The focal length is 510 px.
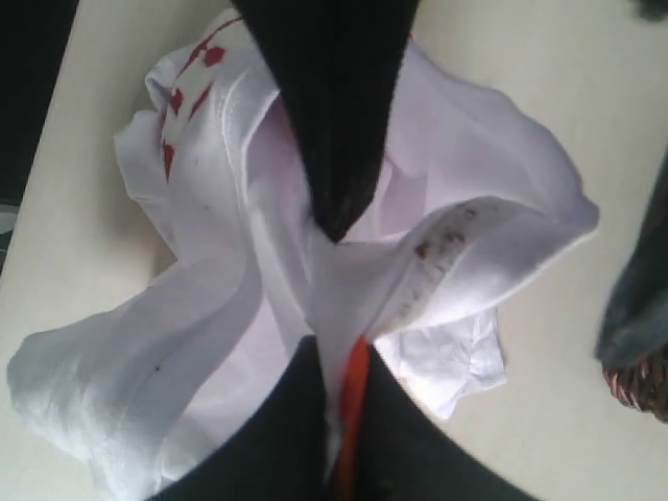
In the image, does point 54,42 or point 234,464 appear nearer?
point 234,464

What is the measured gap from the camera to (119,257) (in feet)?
1.077

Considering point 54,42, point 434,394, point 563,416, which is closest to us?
point 54,42

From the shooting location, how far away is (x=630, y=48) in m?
0.421

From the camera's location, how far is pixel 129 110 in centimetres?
31.6

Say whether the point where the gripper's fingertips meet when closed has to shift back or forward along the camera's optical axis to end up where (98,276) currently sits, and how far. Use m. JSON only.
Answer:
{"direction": "forward", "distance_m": 0.207}

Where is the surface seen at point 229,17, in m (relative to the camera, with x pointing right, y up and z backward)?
(-0.063, 0.130, -0.317)

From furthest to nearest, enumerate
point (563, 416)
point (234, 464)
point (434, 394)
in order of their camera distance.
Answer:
point (563, 416) > point (434, 394) > point (234, 464)

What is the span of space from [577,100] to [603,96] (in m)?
0.026

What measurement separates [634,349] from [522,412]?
108mm

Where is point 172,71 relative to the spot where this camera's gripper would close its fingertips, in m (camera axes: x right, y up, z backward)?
(-0.094, 0.126, -0.180)

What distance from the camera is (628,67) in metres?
0.424

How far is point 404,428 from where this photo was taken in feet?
0.258

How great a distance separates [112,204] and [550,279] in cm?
34.3

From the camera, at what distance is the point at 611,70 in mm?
419

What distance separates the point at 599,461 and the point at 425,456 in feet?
1.679

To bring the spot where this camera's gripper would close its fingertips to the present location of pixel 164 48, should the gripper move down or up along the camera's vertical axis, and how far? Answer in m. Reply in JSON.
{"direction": "up", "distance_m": 0.145}

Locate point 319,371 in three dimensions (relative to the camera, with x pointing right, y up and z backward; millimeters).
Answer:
(-2, -27, -98)

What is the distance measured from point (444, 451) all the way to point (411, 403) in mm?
15

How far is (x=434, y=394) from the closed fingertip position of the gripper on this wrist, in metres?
0.297

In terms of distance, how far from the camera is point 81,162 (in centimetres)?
31.4

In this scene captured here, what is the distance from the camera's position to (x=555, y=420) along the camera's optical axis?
18.08 inches

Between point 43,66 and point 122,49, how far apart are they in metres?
0.045

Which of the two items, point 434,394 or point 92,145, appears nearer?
point 92,145

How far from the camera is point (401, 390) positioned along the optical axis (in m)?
0.091

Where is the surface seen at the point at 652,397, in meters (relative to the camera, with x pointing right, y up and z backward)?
(0.260, -0.135, -0.421)
